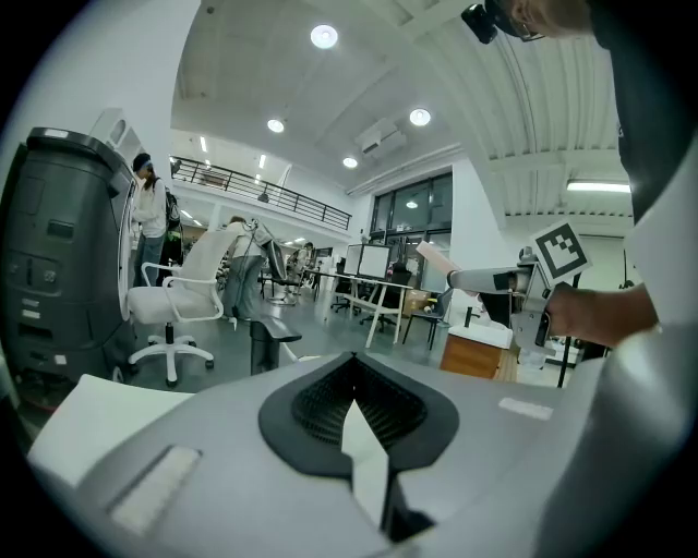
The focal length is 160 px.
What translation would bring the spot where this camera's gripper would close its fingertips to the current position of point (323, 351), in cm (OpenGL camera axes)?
(-26.4, -64.4, -132.3)

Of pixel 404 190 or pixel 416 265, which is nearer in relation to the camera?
pixel 416 265

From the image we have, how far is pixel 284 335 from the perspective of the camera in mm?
144

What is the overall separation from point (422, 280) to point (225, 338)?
15.350 feet

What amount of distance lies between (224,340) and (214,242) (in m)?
0.84

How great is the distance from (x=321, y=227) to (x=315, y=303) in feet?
11.84

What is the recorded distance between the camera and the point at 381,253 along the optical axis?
6.597ft

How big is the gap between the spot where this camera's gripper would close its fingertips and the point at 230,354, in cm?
135.0

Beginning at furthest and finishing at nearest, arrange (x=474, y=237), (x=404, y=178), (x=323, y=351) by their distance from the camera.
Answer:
1. (x=404, y=178)
2. (x=474, y=237)
3. (x=323, y=351)

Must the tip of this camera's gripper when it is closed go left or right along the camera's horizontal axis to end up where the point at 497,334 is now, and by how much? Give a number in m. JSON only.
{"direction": "right", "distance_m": 1.111}

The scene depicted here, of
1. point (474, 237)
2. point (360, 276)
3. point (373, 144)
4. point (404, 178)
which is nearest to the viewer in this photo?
point (360, 276)

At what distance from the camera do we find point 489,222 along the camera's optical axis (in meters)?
2.99

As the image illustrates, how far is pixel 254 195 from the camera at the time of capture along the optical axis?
5.05 meters

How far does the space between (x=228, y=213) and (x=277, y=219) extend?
1.67 m

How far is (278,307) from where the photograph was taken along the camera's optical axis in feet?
8.63

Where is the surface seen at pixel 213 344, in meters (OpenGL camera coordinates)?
(-1.084, -0.541, -1.015)

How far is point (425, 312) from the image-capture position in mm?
1947

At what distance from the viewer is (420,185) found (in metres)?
4.89

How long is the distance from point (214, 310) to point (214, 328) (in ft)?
2.66

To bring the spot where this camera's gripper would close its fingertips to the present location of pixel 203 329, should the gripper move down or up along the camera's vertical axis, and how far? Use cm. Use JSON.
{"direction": "down", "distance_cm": 44.1}

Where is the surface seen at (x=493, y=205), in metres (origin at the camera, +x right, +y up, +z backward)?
(2.279, 1.139, -2.026)

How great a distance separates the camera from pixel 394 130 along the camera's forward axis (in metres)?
3.68

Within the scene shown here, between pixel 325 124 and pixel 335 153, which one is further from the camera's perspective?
pixel 335 153

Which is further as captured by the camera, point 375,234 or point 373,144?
point 375,234

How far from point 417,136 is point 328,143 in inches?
113.93

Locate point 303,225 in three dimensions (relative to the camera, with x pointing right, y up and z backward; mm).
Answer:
(-1727, 1877, -5732)

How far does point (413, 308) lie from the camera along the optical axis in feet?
11.91
